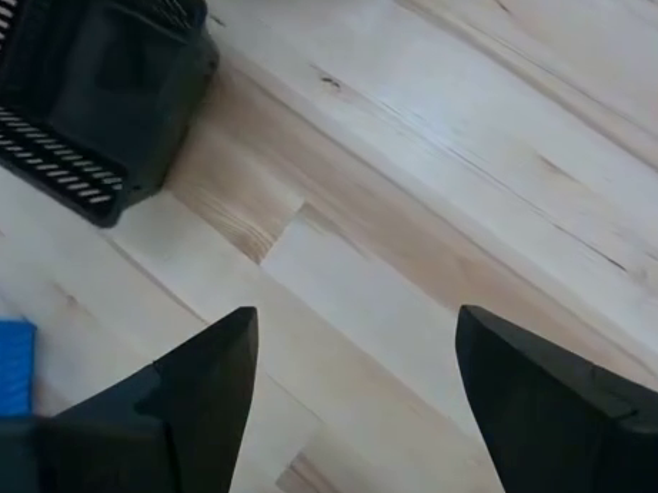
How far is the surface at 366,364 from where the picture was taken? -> Relative to the camera, the surface at 366,364 sits at a depth of 0.243m.
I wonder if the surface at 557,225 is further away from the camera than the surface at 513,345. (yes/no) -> Yes
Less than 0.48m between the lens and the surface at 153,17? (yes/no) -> Yes
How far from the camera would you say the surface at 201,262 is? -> Looking through the camera, the surface at 201,262 is about 0.263m away.
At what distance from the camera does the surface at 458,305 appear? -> The photo places the surface at 458,305 at a depth of 0.234m.
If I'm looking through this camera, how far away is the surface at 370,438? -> From where the picture was taken, the surface at 370,438 is about 0.242m away.
